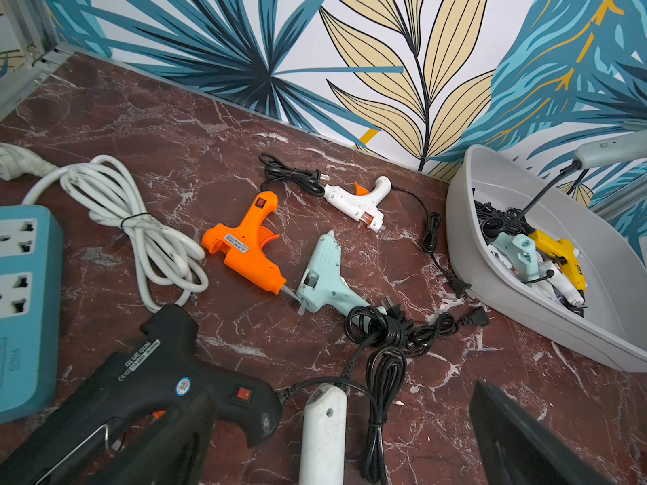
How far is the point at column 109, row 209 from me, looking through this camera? 11.3 inches
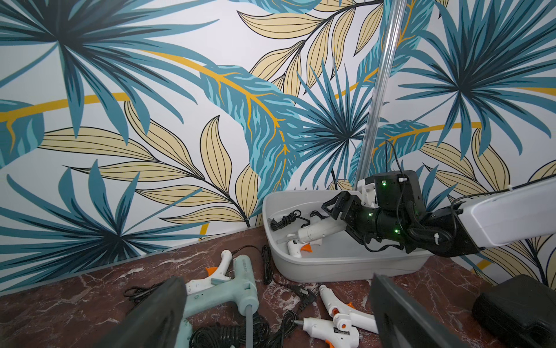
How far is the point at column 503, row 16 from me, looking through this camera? 19.2 inches
